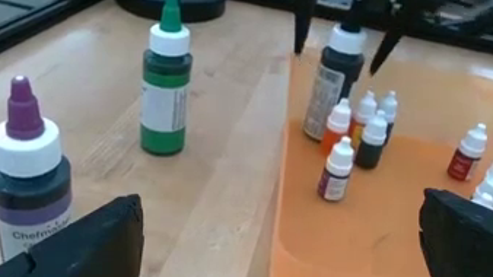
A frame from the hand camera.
Operator: How far does the hand have to reach forward to get level with the pale cap @ (347,41) (cm)?
Robot: 26.2 cm
Operator: Left or right of the claw is the pale cap @ (347,41)?
Robot: right
